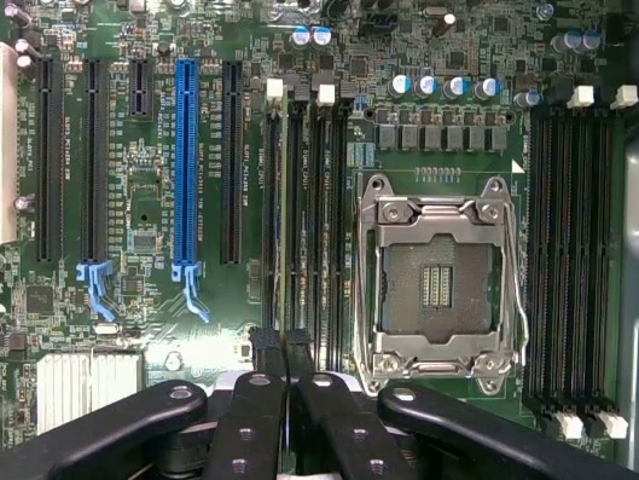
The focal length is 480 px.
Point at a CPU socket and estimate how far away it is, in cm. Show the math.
Pixel: (440, 313)
Opposite edges: (439, 375), (443, 196)
Apparent size = sqrt((443 - 439)^2 + (375 - 196)^2) = 179 px
Physical size ≈ 8.3 cm
Depth = focal length * physical size / apparent size = 480 * 8.3 / 179 = 22.3 cm
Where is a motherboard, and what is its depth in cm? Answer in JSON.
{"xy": [198, 166], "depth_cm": 21.8}
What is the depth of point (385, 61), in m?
0.22
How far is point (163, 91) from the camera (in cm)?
21.7
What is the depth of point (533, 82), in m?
0.22
